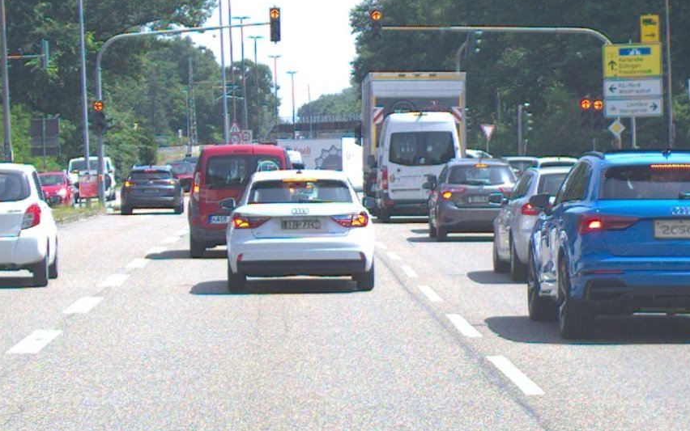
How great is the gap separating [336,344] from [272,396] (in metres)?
4.86

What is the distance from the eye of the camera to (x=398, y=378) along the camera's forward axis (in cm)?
1907

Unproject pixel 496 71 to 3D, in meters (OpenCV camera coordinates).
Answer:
(4.09, -3.85, 74.75)

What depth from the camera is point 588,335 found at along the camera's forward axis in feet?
76.7

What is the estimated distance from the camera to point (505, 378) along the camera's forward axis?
19.1 metres

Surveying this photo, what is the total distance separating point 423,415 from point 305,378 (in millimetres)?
2815

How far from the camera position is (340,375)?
19.4 m

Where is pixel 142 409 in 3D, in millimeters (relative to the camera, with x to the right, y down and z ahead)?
(-1222, 1169, 16770)

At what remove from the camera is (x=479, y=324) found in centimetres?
2476

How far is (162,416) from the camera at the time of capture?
1639 centimetres

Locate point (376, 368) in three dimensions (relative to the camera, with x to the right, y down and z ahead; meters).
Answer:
(0.23, 1.08, 19.77)

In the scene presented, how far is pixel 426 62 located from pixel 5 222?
41976mm

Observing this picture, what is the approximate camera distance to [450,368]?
19.7 metres

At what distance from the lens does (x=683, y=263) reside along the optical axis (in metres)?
22.3

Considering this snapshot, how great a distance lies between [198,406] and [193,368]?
9.51ft

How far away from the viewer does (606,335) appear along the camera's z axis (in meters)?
23.3

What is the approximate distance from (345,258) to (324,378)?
41.3 feet
